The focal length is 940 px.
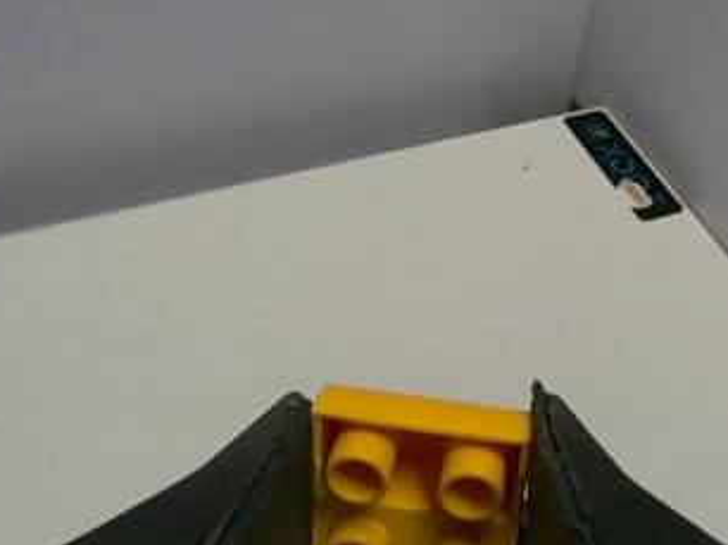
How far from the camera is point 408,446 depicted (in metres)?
0.134

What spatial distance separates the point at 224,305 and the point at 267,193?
9.6 centimetres

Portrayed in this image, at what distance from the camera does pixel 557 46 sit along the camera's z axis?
0.674 meters

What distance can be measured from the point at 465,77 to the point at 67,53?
26.5cm

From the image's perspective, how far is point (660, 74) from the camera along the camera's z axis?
0.607 m

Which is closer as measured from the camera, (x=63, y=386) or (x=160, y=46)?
(x=63, y=386)

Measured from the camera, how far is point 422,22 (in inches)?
24.37

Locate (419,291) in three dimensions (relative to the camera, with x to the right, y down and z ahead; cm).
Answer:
(3.4, 1.1, 54.9)

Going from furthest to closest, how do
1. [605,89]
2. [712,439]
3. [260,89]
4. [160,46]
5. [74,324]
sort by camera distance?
1. [605,89]
2. [260,89]
3. [160,46]
4. [74,324]
5. [712,439]

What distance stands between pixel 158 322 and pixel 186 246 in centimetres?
6.0

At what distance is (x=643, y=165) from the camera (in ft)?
2.067

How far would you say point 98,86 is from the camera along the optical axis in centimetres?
57.0

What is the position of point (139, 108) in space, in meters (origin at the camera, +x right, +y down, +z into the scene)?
(-0.135, -0.100, 0.590)

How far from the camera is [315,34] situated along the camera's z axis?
1.957ft

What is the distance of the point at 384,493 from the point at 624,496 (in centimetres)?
4.2

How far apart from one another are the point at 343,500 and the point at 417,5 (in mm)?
515

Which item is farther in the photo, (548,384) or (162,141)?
(162,141)

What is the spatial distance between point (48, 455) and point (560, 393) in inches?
10.37

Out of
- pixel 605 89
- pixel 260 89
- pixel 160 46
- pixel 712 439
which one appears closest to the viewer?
pixel 712 439

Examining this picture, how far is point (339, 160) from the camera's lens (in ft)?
2.218

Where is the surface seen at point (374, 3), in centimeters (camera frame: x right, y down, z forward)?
(0.8, -16.9, 59.6)

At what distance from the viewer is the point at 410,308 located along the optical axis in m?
0.540
